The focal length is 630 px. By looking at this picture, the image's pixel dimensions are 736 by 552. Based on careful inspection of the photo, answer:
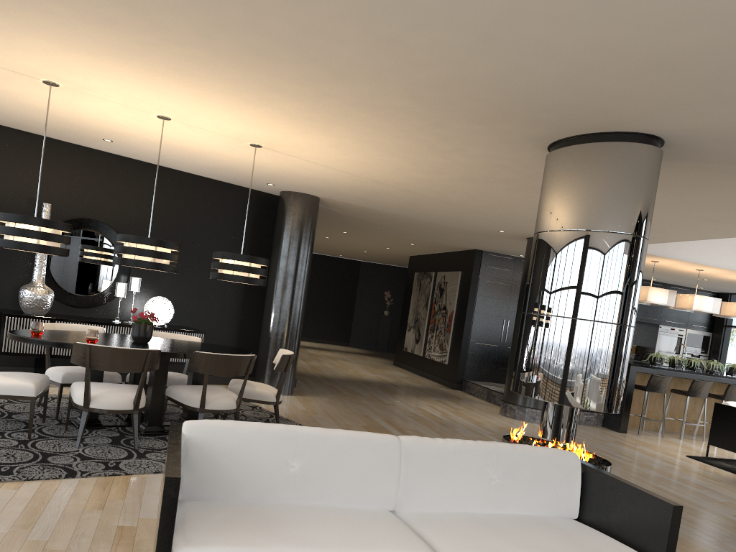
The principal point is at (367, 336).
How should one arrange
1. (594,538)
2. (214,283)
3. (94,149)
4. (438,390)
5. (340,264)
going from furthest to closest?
(340,264) → (438,390) → (214,283) → (94,149) → (594,538)

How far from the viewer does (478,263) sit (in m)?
12.2

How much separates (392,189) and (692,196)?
3118 mm

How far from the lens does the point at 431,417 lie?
28.2 feet

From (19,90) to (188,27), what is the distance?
2664 millimetres

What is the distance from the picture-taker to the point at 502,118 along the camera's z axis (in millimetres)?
4229

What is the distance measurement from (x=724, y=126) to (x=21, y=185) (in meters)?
6.78

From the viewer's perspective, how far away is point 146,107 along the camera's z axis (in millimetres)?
5249

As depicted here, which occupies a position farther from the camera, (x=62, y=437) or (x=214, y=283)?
(x=214, y=283)

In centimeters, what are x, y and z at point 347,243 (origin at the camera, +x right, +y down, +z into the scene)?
(-48, -217, 1472)

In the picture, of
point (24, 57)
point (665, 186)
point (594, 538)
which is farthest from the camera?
point (665, 186)

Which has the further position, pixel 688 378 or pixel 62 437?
pixel 688 378

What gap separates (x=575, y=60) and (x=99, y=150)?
6031mm

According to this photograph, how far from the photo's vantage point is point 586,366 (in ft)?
13.9

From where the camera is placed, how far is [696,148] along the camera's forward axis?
14.0ft

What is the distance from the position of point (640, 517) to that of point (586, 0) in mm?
2181

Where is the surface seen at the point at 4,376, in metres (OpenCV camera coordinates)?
(-2.78, 0.31, 4.85)

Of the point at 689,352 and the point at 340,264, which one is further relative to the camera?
the point at 340,264

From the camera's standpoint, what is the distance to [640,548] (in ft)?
8.92

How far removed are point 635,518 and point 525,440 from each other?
2.12 meters

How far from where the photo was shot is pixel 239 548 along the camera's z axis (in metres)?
2.11

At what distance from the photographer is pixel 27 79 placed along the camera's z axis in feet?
16.2

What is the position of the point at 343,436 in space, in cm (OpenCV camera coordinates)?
(-11, 44, 282)
